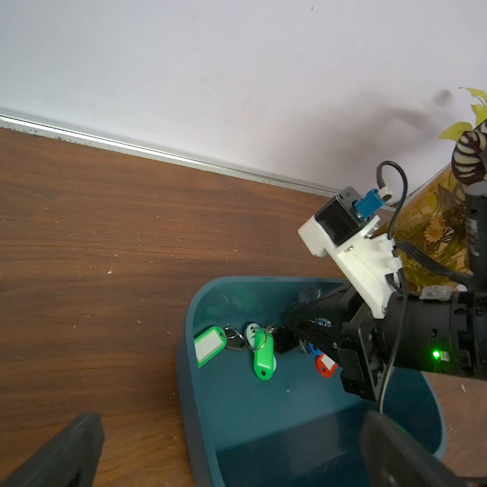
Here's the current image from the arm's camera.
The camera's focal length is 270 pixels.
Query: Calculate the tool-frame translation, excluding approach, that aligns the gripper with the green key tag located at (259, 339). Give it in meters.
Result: right: 0.03 and down: 0.10
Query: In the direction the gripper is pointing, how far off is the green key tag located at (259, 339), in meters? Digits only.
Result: 0.15
